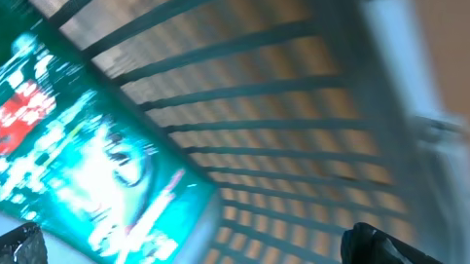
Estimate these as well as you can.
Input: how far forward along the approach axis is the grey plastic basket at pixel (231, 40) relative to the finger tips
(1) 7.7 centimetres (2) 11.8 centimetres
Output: 2
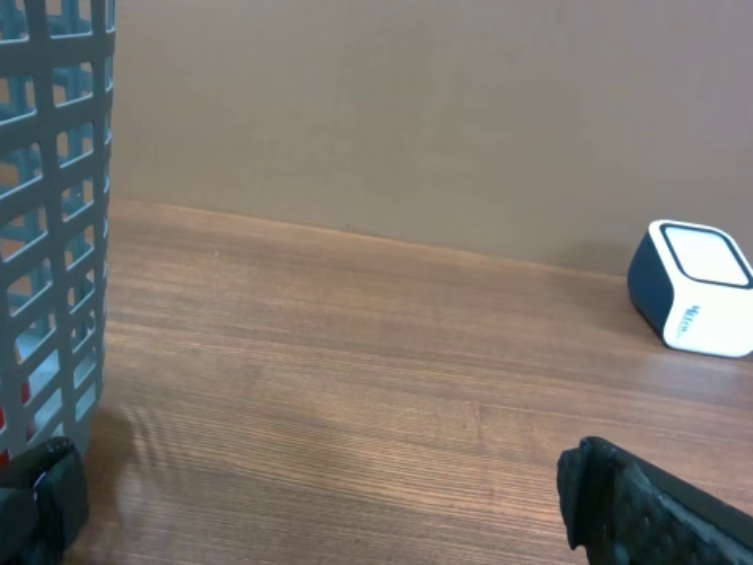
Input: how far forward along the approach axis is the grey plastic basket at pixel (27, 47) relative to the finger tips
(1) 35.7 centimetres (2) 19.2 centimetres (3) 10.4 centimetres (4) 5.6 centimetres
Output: 3
